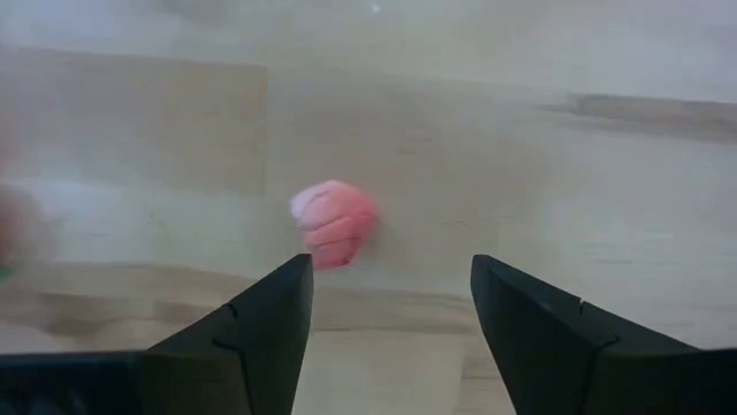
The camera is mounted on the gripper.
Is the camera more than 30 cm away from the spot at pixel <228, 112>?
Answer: no
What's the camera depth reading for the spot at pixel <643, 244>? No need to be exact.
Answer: 14 cm
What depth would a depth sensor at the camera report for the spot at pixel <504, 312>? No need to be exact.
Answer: 9 cm
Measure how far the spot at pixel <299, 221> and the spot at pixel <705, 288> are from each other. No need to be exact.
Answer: 15 cm
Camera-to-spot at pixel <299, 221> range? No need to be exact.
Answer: 13 cm
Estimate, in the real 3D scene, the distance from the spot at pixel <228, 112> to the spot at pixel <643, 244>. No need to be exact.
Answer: 16 cm
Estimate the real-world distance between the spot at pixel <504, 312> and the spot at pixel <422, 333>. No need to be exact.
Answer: 6 cm
